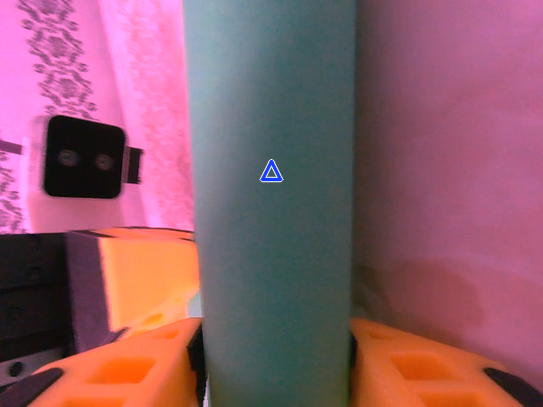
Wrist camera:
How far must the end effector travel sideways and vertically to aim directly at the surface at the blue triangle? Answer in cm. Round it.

0 centimetres to the left, 5 centimetres up.

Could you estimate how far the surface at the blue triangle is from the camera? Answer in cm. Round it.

Around 6 centimetres.

